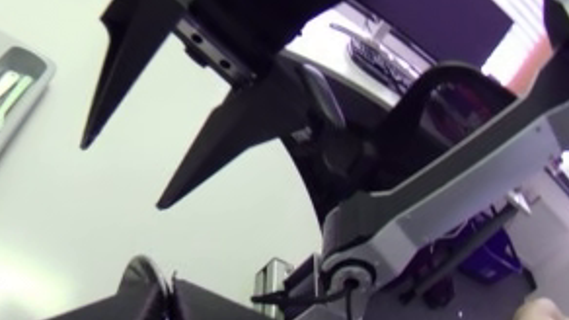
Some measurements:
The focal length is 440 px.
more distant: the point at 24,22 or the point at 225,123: point at 24,22
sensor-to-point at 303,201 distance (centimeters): 67
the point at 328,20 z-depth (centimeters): 175
